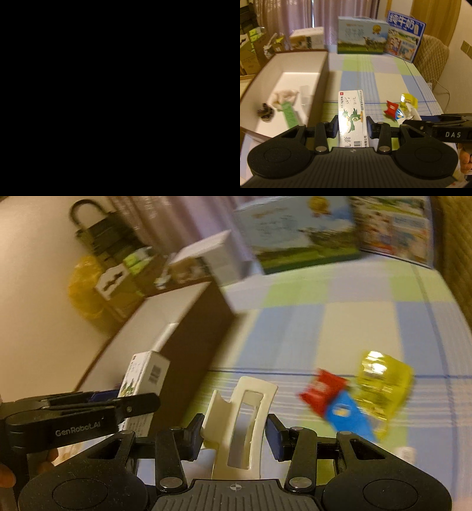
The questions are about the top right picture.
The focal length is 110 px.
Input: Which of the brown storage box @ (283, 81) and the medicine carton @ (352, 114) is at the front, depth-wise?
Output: The medicine carton.
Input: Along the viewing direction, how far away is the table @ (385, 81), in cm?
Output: ~46.0 centimetres.
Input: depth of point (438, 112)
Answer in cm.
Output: ~36.0 centimetres.
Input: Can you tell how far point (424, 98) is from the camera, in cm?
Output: ~40.8 centimetres.
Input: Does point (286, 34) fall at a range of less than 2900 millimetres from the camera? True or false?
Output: True.
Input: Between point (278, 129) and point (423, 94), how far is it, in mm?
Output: ~595 millimetres.
